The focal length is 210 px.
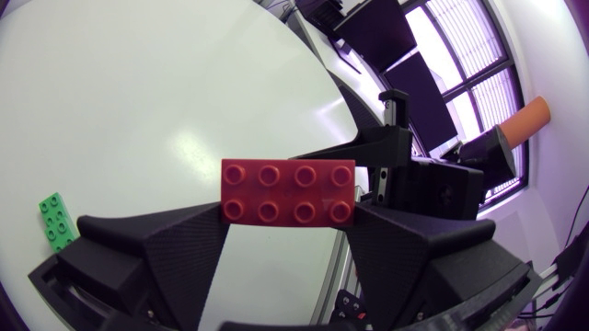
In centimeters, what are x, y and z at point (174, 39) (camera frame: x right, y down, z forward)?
(-22.1, -22.1, 33.4)

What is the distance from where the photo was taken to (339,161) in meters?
0.10

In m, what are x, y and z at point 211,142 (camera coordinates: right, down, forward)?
(-0.112, -0.011, 0.307)

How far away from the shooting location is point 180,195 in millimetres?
238

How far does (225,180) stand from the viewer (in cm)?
9.8

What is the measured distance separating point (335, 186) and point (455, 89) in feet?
8.48

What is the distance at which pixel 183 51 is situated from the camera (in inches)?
13.32

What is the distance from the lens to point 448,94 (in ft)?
5.80

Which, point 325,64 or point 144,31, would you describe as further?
point 325,64

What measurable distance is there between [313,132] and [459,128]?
2479mm

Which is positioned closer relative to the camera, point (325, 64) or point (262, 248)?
point (262, 248)

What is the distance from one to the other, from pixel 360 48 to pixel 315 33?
31.2 cm

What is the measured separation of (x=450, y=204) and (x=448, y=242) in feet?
0.32

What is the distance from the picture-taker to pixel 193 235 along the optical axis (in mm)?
71

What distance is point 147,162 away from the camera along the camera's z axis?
0.22 meters

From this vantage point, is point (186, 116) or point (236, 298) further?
point (186, 116)

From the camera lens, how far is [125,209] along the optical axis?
0.588 ft

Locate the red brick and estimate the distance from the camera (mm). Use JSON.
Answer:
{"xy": [287, 191], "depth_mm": 97}
